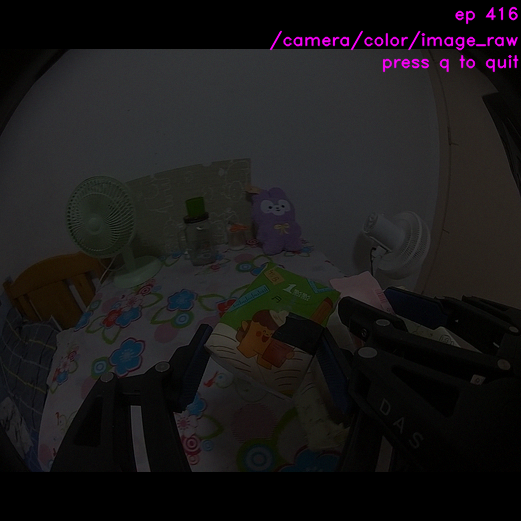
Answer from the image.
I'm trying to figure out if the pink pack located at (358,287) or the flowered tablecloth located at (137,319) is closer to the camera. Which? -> Pretty sure it's the pink pack.
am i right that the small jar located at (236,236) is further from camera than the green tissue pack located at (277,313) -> Yes.
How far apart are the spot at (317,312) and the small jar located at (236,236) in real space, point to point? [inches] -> Approximately 20.8 inches.
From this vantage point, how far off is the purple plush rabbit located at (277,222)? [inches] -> I'd estimate 22.3 inches.
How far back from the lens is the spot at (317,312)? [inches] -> 4.2 inches from the camera.
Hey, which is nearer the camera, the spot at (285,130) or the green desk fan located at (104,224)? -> The green desk fan located at (104,224) is the nearer one.
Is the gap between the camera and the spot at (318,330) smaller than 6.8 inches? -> Yes.
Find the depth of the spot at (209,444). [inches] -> Its depth is about 6.8 inches.
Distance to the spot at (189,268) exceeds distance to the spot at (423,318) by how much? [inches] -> The spot at (189,268) is 17.9 inches farther back.
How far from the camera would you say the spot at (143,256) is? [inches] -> Approximately 23.6 inches.
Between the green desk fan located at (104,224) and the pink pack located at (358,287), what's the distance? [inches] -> Around 19.8 inches.
